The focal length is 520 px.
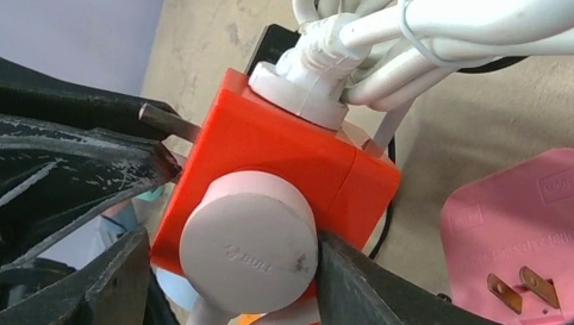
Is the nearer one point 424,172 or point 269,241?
point 269,241

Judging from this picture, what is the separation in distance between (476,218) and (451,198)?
0.014m

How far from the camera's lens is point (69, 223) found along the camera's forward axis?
0.575 feet

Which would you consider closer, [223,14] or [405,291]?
[405,291]

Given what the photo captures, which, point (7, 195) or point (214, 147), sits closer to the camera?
point (214, 147)

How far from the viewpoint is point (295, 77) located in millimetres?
152

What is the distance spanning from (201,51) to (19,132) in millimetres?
389

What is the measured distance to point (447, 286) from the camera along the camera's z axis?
22.2cm

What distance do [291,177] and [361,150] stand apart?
0.022 meters

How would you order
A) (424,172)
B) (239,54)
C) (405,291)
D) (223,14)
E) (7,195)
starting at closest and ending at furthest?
(405,291) → (7,195) → (424,172) → (239,54) → (223,14)

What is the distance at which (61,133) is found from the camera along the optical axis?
0.511ft

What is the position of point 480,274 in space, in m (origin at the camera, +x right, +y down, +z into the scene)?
(0.067, 0.039, 0.190)

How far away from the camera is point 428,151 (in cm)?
24.2

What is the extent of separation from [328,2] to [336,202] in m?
0.060

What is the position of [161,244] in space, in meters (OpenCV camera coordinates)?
(-0.037, 0.024, 0.151)

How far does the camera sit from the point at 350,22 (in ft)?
0.423

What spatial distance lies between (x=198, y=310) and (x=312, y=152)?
5.4cm

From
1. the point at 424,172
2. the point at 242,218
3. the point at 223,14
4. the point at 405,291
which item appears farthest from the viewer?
the point at 223,14

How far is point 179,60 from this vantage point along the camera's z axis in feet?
1.928

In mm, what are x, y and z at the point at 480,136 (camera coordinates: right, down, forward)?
(79, -11, 220)

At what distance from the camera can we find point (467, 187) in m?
0.202

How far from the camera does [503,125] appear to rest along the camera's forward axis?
21.1 cm
